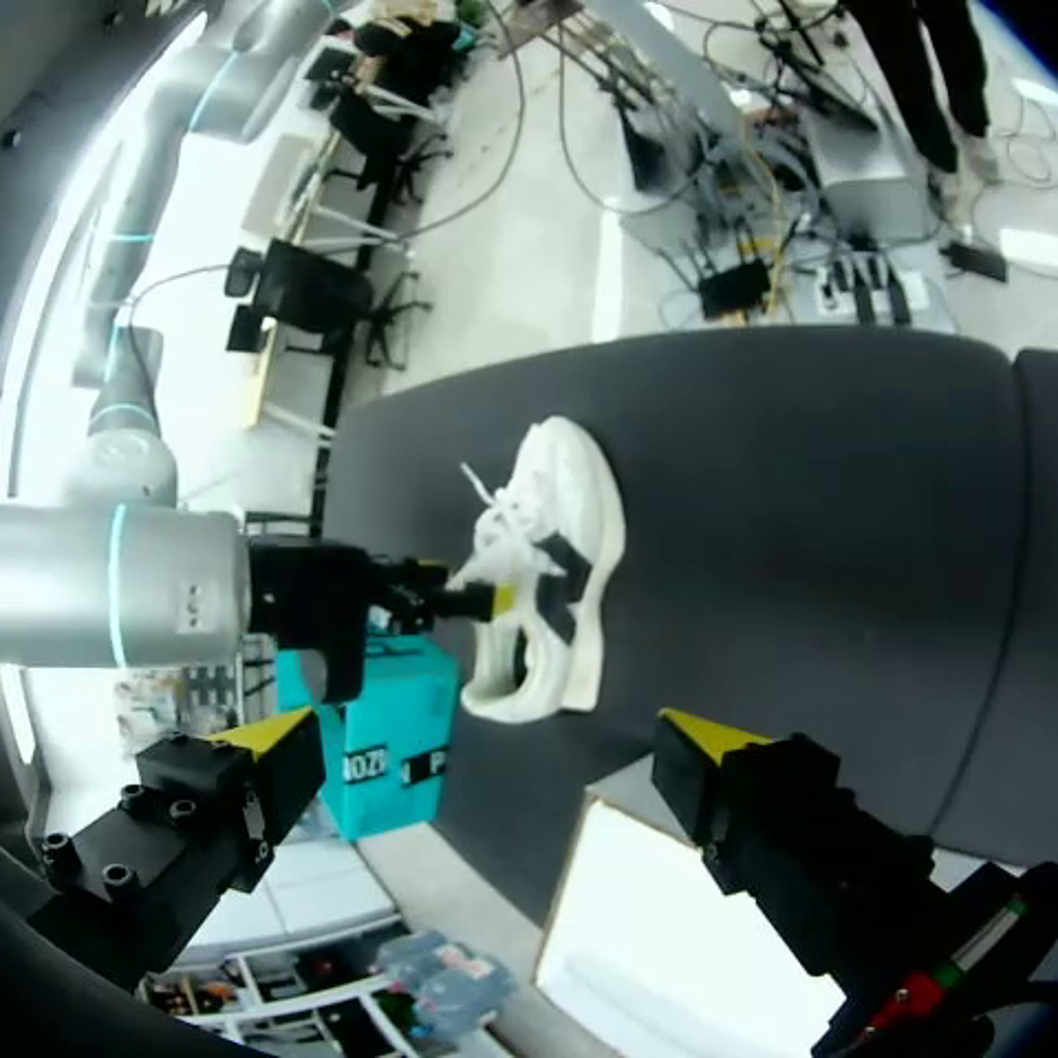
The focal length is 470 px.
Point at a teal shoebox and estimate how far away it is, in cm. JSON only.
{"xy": [389, 739], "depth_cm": 55.8}
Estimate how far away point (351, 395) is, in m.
3.086
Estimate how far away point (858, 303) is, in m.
0.644
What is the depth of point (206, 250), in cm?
236.0
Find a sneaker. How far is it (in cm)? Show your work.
Position in the image: (549, 534)
Opposite edges: (523, 722), (552, 419)
Size in the image = sqrt((552 - 523)^2 + (722 - 419)^2) = 304 px
Actual size ≈ 27.7 cm
Distance from the camera = focal length * actual size / size in the image = 470 * 27.7 / 304 = 42.8 cm
